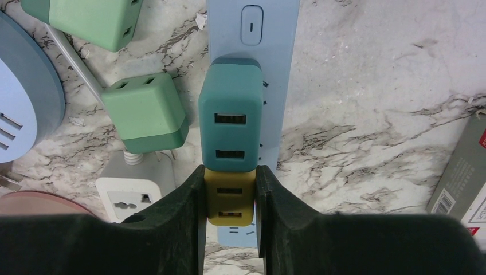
**How much left-right adjustment before the fingers are lined up with the box at x=458, y=200? In cm, please. No need to be exact.**
About 18 cm to the right, I think.

**Under 7 cm from my fingertips to the yellow plug?**
Yes

**How far off is the box at x=458, y=200 from whoever took this picture? In cm, please. No need to be exact.**
Maybe 19 cm.

